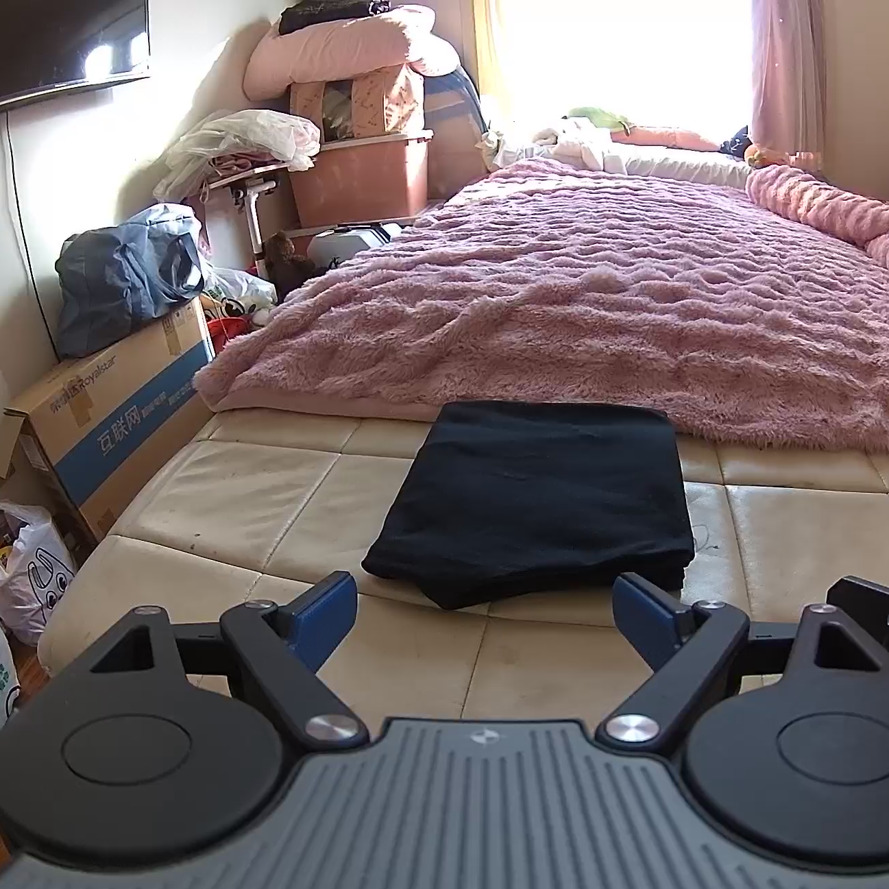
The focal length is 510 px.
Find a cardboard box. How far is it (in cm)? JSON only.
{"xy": [118, 425], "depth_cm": 101.7}
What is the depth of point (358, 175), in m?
1.772
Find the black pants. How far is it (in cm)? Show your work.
Location: (537, 501)
Opposite edges: (388, 511), (683, 486)
Apparent span = sqrt((683 - 388)^2 + (511 - 486)^2) = 296 px
Real span: about 24.8 cm
Depth = focal length * real span / apparent span = 510 * 24.8 / 296 = 42.7 cm
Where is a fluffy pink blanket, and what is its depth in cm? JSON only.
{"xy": [619, 309], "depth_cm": 64.2}
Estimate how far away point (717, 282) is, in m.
0.773
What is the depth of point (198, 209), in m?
1.324
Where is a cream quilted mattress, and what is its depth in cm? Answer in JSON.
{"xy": [242, 494], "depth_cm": 47.8}
